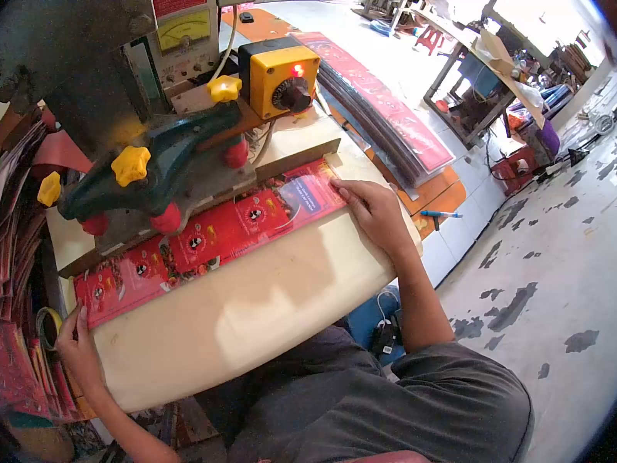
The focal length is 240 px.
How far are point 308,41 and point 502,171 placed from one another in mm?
2401

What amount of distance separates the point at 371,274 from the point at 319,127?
12.27 inches

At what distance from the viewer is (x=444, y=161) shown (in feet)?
1.395

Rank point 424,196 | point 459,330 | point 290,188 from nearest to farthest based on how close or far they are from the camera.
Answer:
point 290,188 → point 424,196 → point 459,330

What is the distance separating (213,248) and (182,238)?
2.30 inches

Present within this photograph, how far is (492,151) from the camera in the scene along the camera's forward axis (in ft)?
6.807

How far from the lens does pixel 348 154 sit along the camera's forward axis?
45.1 cm

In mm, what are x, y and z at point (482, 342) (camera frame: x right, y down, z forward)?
(554, 350, 536)

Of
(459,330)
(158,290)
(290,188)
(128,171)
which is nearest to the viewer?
(128,171)

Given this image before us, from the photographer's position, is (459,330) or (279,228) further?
(459,330)

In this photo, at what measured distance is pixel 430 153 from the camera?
1.383ft

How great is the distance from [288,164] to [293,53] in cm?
22.9

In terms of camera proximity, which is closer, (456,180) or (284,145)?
(284,145)

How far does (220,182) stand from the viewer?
0.292 meters

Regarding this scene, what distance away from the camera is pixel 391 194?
1.216 feet

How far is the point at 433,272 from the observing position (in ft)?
4.482

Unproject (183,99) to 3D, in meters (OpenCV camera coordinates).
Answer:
(-0.161, -0.173, 0.243)

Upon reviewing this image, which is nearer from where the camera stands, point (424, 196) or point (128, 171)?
point (128, 171)

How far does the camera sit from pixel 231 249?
0.347 metres

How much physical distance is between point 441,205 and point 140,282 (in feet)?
1.947

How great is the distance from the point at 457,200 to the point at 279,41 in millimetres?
494

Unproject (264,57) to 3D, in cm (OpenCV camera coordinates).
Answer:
(-4.1, -17.3, 18.8)

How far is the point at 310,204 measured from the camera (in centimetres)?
39.4
